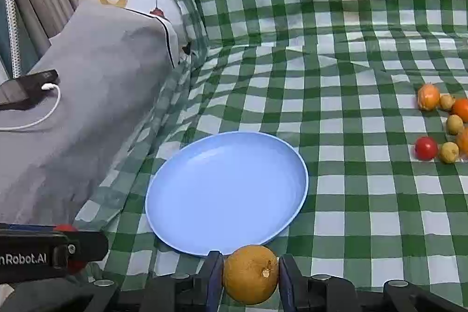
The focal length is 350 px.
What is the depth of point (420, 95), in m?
0.468
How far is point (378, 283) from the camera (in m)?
0.313
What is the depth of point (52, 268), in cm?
13.2
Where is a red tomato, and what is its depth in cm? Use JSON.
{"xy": [425, 148], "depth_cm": 40.2}
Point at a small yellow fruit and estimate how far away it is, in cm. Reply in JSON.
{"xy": [454, 125], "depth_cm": 42.2}
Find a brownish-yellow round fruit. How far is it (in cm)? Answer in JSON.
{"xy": [250, 269], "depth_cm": 13.1}
